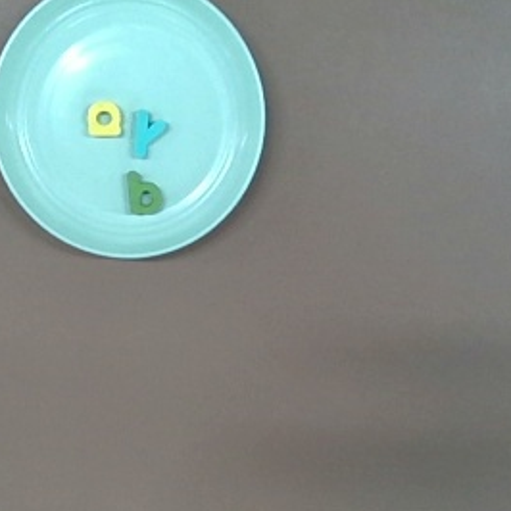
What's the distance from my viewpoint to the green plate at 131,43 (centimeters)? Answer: 53.8 centimeters
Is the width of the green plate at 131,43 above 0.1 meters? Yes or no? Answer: yes
